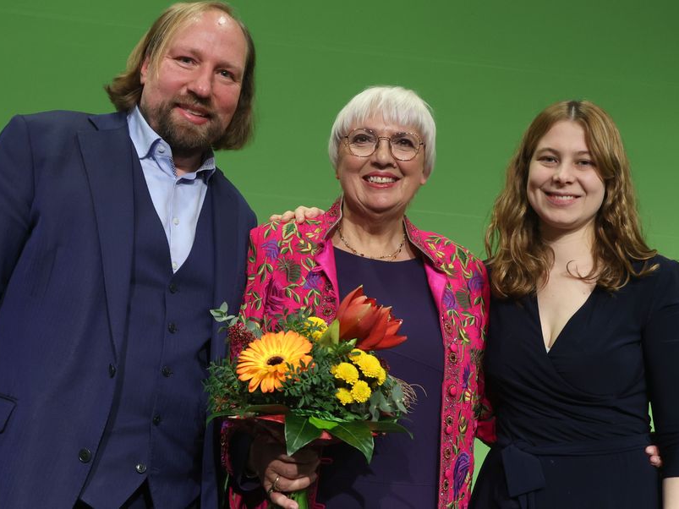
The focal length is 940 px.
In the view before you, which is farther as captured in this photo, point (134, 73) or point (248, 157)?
point (248, 157)

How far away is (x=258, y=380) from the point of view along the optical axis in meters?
1.70

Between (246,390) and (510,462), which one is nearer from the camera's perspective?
(246,390)

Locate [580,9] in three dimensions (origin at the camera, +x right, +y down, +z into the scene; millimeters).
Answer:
(958, -973, 3739)

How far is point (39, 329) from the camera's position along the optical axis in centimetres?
179

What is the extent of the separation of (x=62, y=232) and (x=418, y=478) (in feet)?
3.10

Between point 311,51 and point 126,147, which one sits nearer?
point 126,147

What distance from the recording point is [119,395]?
72.4 inches

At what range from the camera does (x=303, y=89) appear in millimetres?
3480

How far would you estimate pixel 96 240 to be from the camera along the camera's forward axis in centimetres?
184

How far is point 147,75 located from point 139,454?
0.85 metres

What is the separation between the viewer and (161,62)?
209 cm

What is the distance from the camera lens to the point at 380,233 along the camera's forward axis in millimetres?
2366

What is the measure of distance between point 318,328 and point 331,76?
1.87 metres

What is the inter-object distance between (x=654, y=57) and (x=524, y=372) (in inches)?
83.9

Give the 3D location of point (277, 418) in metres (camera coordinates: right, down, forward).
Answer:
(-0.11, 0.30, 1.73)

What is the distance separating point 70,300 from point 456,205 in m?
2.06

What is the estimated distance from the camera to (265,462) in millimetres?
1896

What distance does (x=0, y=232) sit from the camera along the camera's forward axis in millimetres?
1765

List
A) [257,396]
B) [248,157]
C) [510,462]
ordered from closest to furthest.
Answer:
[257,396], [510,462], [248,157]

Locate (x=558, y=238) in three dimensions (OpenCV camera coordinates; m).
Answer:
(0.53, -0.04, 2.28)

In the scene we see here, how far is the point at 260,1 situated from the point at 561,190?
1.66 m

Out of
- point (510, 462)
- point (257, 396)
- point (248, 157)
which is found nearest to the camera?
point (257, 396)
